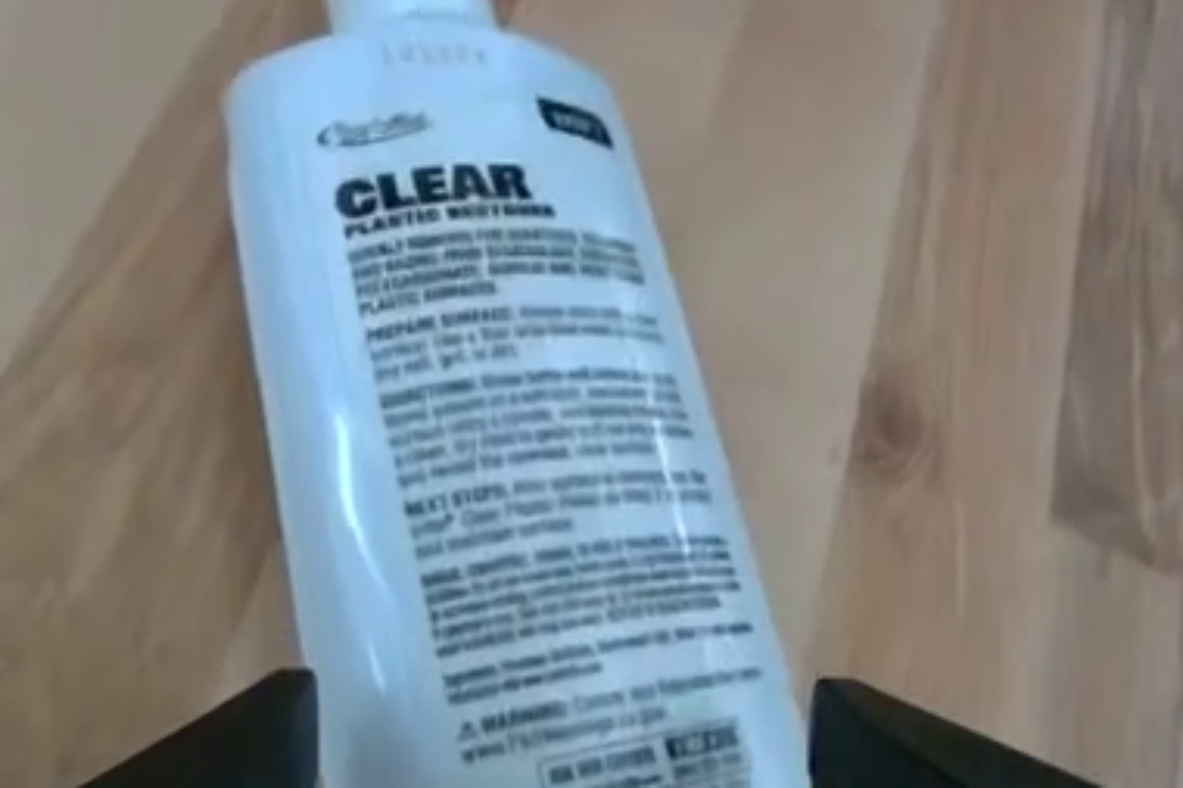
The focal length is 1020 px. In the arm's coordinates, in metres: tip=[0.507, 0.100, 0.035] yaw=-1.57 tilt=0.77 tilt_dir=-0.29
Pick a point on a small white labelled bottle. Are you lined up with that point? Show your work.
Small white labelled bottle: pixel (546, 540)
Spot straight below the gripper: (543, 731)
Gap right in the picture: about 0.000 m
Gap up in the picture: about 0.023 m
Picture right, in the arm's axes = (cos(yaw), sin(yaw)) = (cos(-1.57), sin(-1.57)) = (0.001, -1.000)
Picture up, in the arm's axes = (-sin(yaw), cos(yaw)) = (1.000, 0.001)
Move = gap right * picture right + gap up * picture up = 0.000 * (0.001, -1.000) + 0.023 * (1.000, 0.001) = (0.023, 0.000) m
Goal = tip + move = (0.507, 0.100) + (0.023, 0.000) = (0.530, 0.100) m
Length of the move = sqrt(0.023^2 + 0.000^2) = 0.023 m
Lined up (within 0.02 m)? 0.023 >= 0.02, so no
